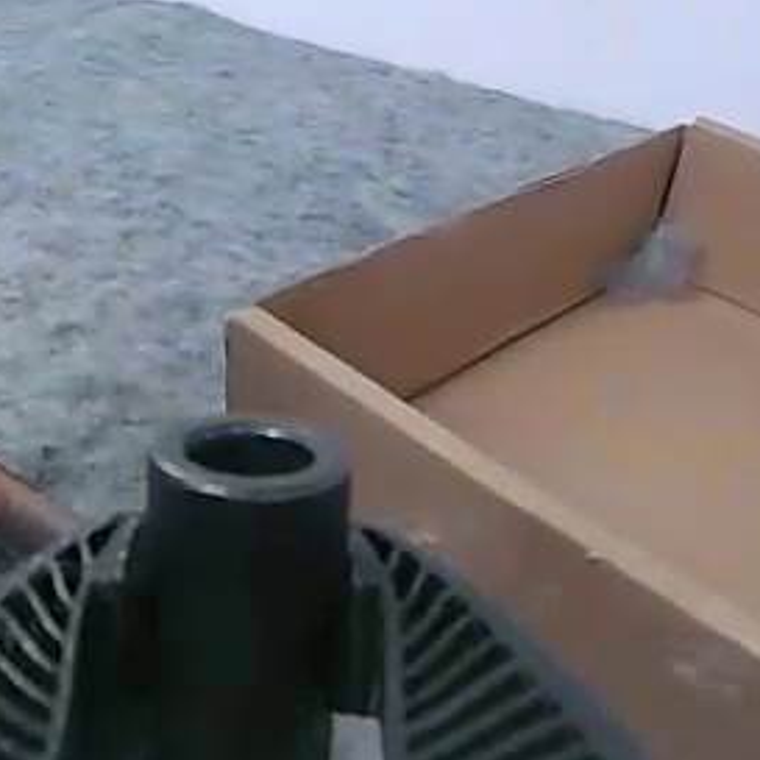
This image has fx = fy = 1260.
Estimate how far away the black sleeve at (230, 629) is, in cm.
11.7
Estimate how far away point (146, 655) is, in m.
0.12
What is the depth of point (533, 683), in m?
0.10
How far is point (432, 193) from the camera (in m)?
0.35
